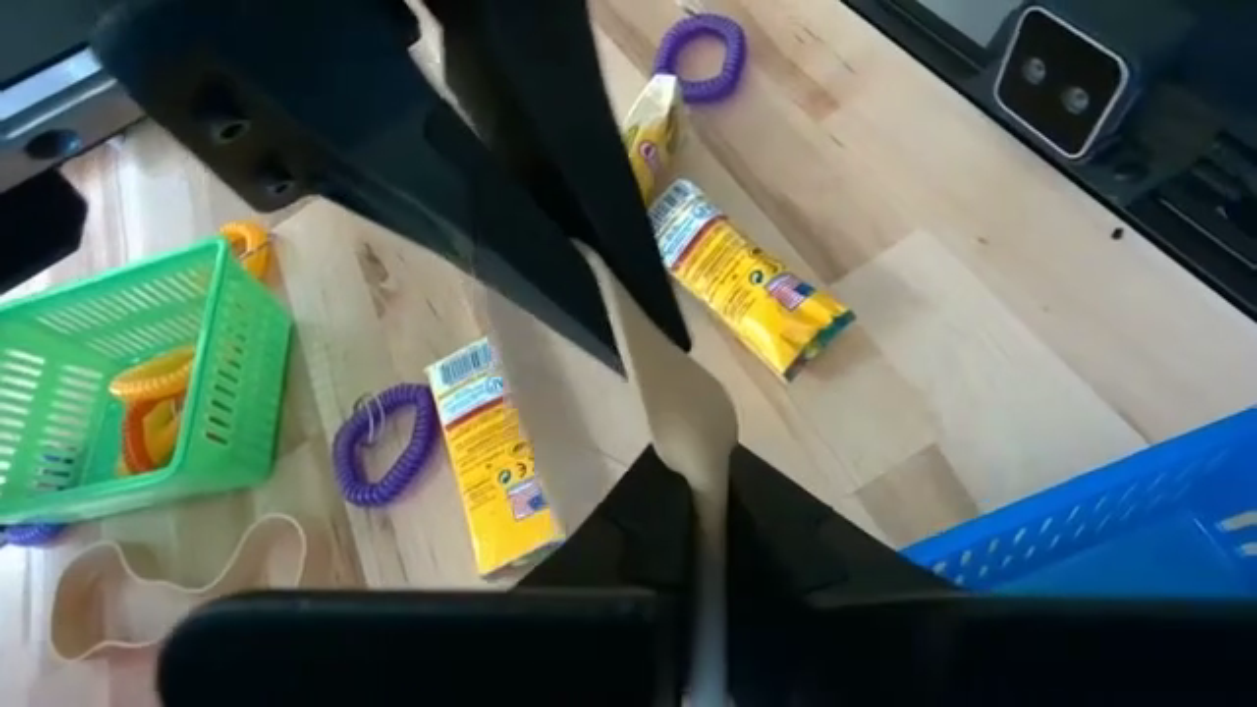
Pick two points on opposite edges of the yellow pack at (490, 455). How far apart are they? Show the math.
Real size ≈ 3.2 cm
Endpoints: (455, 469), (529, 442)
Size in the image = √((529 - 455)² + (469 - 442)²) = 79 px
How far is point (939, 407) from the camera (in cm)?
21.7
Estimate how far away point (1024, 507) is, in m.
0.148
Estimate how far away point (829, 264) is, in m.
0.251
